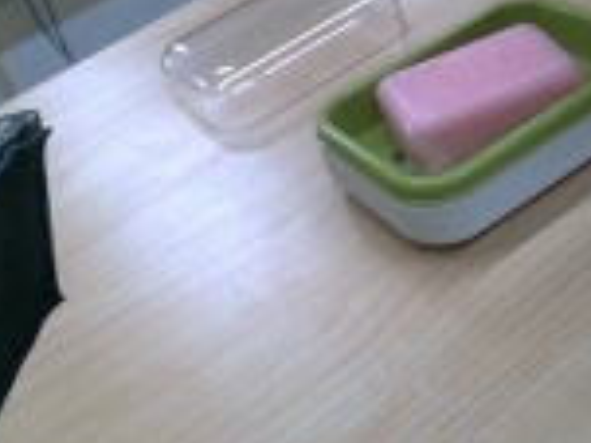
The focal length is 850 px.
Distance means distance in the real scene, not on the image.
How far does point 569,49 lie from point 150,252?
0.686ft

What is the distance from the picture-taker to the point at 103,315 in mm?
367

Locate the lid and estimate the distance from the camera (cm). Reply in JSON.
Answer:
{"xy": [283, 45], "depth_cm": 49.4}

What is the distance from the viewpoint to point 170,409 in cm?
31.6

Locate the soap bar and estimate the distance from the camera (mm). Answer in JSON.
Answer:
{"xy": [479, 88], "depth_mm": 344}

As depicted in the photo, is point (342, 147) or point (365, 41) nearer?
point (342, 147)

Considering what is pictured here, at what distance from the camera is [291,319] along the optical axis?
0.329 m

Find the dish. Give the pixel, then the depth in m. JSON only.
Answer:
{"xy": [530, 154], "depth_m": 0.320}

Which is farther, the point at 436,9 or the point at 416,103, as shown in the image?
the point at 436,9

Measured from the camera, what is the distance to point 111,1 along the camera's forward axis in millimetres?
1485

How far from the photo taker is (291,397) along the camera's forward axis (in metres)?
0.302

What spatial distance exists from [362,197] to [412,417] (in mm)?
98

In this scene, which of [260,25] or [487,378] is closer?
[487,378]

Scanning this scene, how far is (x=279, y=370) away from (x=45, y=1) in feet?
4.147

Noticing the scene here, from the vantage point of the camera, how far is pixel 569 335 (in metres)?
0.285

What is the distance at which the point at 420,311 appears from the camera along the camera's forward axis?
0.312 m

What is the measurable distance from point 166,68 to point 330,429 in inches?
11.32

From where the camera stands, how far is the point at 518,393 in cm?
27.4

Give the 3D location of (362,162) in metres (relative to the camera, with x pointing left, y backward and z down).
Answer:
(-0.026, -0.334, -0.023)

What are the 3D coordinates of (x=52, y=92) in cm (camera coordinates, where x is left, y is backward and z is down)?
(15.9, -55.4, -8.5)
